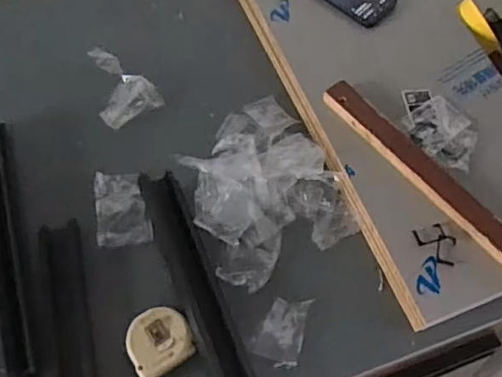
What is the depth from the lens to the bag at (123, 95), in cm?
75.4
